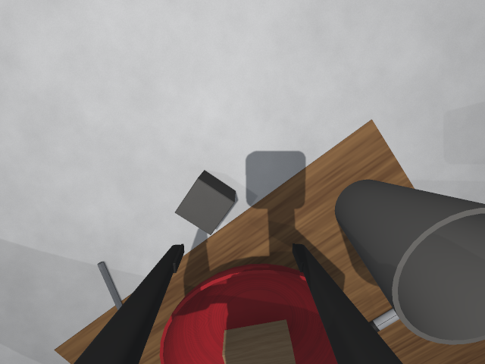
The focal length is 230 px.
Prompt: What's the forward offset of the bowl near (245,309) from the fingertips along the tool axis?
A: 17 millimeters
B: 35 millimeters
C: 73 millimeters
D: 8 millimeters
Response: C

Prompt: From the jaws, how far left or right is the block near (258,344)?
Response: 19 millimeters to the right.

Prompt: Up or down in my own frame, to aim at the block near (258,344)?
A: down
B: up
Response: A

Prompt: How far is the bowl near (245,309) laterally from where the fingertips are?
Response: 7 millimeters to the right.

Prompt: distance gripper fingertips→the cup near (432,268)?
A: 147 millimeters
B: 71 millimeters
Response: A

